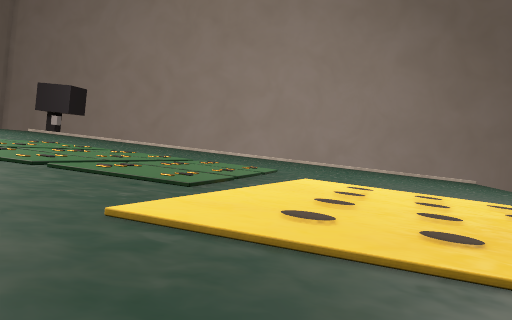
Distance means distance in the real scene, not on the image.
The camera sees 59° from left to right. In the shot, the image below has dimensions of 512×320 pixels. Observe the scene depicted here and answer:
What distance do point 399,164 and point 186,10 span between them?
2.70m

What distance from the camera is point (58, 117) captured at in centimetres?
350.7

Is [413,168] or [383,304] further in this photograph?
[413,168]

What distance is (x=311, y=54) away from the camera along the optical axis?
4.54 meters

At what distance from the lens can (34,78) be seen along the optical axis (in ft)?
17.15

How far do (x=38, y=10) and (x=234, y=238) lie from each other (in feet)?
18.77

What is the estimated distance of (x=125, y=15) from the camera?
4976 millimetres

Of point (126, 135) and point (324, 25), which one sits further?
point (126, 135)

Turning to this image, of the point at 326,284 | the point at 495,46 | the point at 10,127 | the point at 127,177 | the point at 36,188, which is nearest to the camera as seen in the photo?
the point at 326,284

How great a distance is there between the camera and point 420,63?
4.32 meters

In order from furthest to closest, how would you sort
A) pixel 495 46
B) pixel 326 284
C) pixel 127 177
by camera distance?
pixel 495 46, pixel 127 177, pixel 326 284

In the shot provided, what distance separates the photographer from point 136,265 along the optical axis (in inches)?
10.48

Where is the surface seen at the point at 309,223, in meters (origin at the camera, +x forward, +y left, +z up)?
(0.446, -0.052, -0.062)

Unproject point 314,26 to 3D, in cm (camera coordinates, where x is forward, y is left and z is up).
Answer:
(453.1, -58.2, 132.8)

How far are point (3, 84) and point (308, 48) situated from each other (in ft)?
11.59

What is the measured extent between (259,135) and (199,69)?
0.95 meters

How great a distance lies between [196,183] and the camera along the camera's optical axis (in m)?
0.76

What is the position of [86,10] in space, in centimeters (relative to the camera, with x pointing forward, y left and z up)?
(507.9, 189.0, 166.7)

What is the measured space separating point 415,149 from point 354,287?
4314 mm

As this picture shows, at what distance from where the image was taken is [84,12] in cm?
508.4

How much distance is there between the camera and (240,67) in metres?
4.70

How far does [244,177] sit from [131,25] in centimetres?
437.6

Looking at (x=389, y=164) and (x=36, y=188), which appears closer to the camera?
(x=36, y=188)
